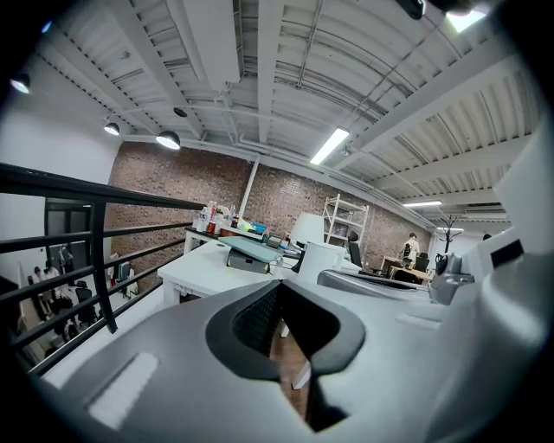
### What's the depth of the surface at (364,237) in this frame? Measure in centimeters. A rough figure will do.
Around 390 cm.

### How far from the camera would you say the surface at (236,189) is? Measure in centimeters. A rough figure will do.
Around 333 cm.

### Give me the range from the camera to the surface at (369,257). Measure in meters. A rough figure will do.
Around 3.94 m.

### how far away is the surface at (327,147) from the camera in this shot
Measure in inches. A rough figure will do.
Around 79 in.

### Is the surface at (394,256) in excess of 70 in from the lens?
Yep.

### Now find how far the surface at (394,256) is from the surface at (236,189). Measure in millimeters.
Around 6285 mm.

